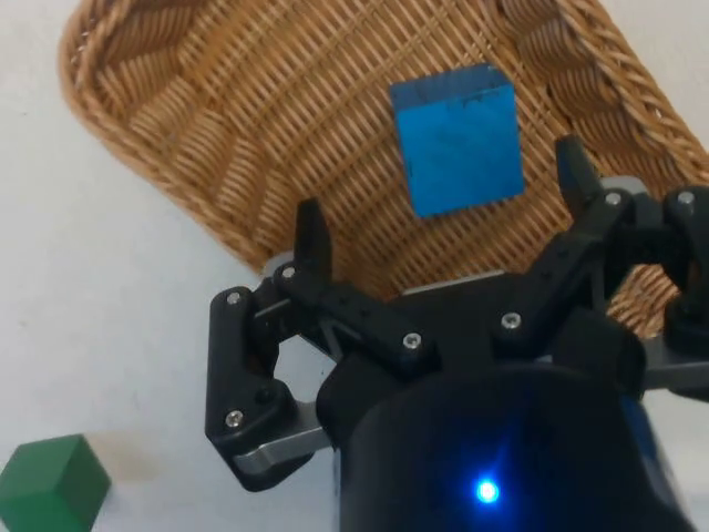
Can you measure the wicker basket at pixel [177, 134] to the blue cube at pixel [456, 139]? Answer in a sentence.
My estimate is 128 mm.
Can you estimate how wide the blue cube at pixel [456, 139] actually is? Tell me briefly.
Somewhere near 49 mm.
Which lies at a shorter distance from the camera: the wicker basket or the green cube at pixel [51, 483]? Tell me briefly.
Going with the wicker basket.
